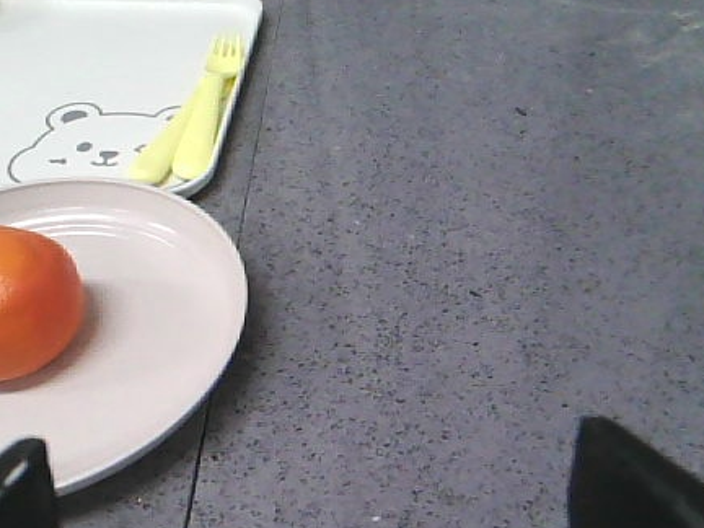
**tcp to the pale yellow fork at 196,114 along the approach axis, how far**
About 41.3 centimeters.

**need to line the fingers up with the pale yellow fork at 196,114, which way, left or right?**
Pretty sure it's left.

